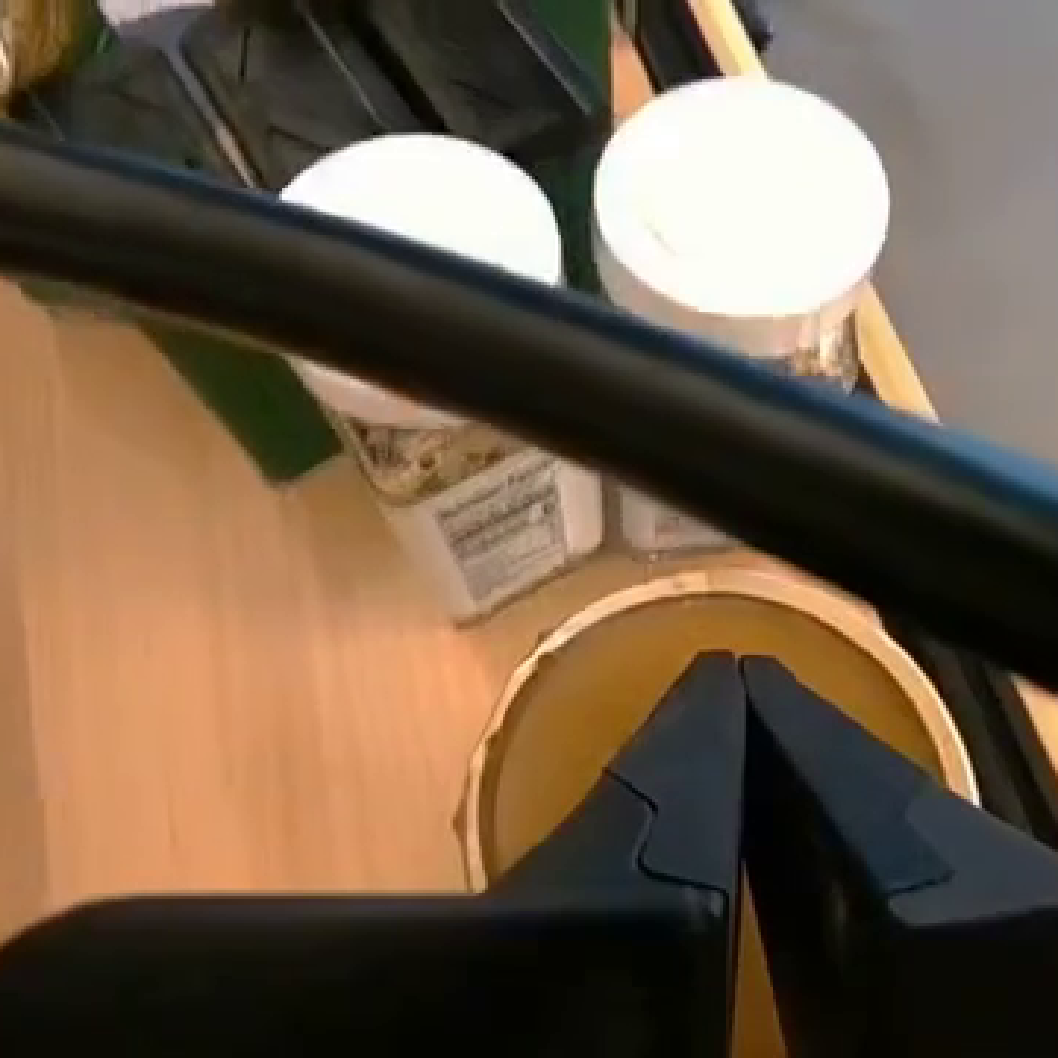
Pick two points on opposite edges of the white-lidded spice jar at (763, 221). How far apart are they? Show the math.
Physical span ≈ 4.2 cm
Opposite edges: (595, 177), (876, 252)
Apparent span = √((876 − 595)² + (252 − 177)²) = 291 px
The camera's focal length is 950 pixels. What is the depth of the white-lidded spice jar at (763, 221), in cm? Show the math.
Distance = focal length × physical span / apparent span = 950 × 4.2 / 291 = 13.7 cm
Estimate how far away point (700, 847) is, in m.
0.064
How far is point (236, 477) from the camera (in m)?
0.236
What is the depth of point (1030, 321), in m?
1.255
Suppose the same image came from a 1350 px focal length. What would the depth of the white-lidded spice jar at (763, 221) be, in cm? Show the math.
Distance = focal length × physical span / apparent span = 1350 × 4.2 / 291 = 19.5 cm
